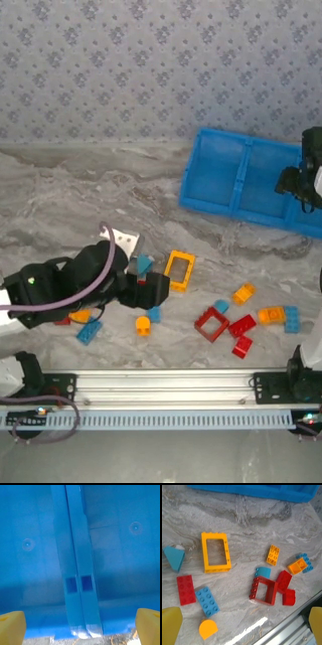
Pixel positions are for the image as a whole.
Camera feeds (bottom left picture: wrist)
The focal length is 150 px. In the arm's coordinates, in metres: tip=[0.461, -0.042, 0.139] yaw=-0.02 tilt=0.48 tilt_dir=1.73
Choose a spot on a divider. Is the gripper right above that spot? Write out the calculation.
Divider: at (72, 555)
Spot straight below the gripper: (81, 610)
Offset right in the image ≈ -0.006 m
Offset up in the image ≈ 0.039 m
Image right, in the arm's axes = (cos(yaw), sin(yaw)) = (cos(-0.02), sin(-0.02)) = (1.000, -0.020)
Image up, in the arm's axes = (-sin(yaw), cos(yaw)) = (0.020, 1.000)
Move = offset right × image right + offset up × image up = -0.006 × (1.000, -0.020) + 0.039 × (0.020, 1.000) = (-0.005, 0.039) m
New position = tip + move = (0.461, -0.042) + (-0.005, 0.039) = (0.456, -0.003) m
Length of the move = √((-0.005)² + 0.039²) = 0.039 m
Lined up (within 0.02 m)? 0.039 ≥ 0.02, so no
